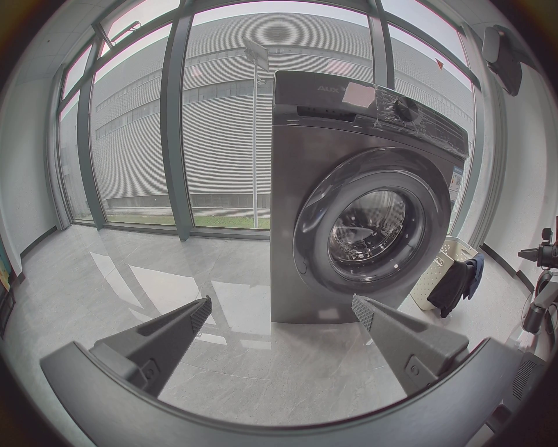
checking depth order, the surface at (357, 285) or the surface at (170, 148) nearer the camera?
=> the surface at (357, 285)
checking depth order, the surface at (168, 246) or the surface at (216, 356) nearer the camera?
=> the surface at (216, 356)
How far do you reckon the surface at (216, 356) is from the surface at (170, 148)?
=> 1.237 m
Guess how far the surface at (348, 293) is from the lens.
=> 0.475 m
